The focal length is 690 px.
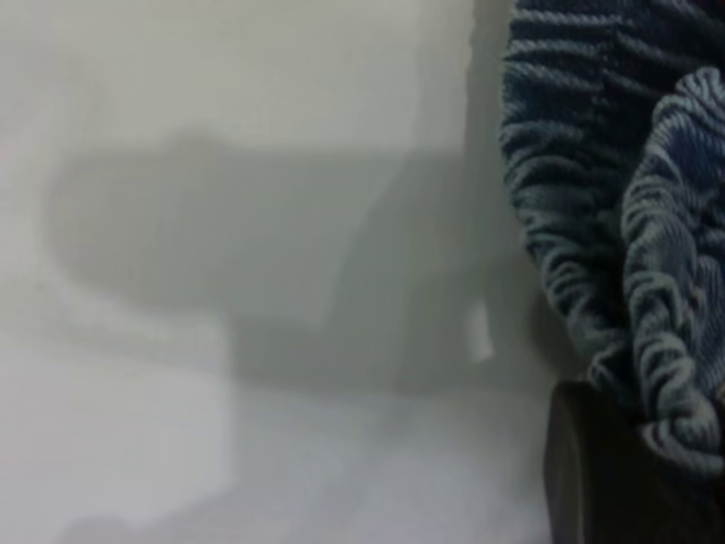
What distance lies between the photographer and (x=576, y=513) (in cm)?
8.8

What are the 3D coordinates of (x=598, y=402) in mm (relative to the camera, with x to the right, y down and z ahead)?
(38, 20, 115)

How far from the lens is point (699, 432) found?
10.4 cm

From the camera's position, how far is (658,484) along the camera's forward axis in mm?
94

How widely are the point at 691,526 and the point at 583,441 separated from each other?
0.070 feet

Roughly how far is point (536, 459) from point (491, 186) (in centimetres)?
6.7

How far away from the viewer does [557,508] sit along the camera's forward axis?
12.0 centimetres

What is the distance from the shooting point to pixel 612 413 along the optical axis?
0.111 meters

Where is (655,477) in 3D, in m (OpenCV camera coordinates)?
(0.039, 0.027, 0.096)

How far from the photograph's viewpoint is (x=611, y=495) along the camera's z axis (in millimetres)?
89

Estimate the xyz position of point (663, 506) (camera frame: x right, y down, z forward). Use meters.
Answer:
(0.037, 0.028, 0.087)

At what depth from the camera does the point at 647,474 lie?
0.096m

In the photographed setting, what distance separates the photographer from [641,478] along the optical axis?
0.094m

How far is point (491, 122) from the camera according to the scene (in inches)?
6.57
